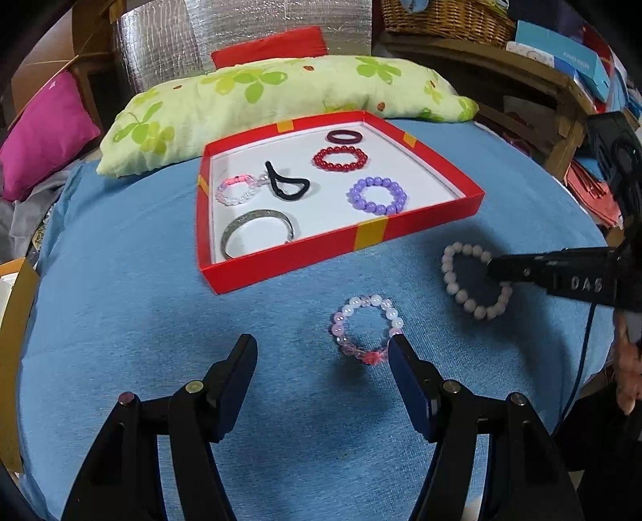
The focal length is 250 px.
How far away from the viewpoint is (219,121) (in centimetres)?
30.7

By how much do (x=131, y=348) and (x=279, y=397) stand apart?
13.1 centimetres

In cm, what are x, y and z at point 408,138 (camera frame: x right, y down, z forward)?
(11.7, -18.4, 27.7)

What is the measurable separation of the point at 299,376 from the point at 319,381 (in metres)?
0.01

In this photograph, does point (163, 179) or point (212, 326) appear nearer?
point (212, 326)

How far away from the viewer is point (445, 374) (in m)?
0.13

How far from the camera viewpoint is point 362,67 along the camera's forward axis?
32.2cm

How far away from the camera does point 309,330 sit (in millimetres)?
158

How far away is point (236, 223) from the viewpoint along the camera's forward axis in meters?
0.21

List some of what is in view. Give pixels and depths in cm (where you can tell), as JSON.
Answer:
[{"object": "purple bead bracelet", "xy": [377, 195]}, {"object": "dark maroon band", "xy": [344, 137]}, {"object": "silver bangle", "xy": [261, 237]}, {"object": "magenta cushion", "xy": [43, 140]}, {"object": "pale pink bead bracelet", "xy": [237, 190]}, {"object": "shallow red box", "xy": [420, 225], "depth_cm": 19.7}]

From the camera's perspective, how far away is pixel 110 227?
0.25 m

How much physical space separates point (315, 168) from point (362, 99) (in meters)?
0.20

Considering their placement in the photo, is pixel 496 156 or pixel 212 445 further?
pixel 496 156

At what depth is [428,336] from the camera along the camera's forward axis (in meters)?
0.15

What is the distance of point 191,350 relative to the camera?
15.0 cm

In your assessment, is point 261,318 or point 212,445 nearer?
point 212,445

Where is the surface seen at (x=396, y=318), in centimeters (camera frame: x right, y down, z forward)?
(5.0, 2.9, 15.5)

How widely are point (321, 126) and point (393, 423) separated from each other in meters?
0.40
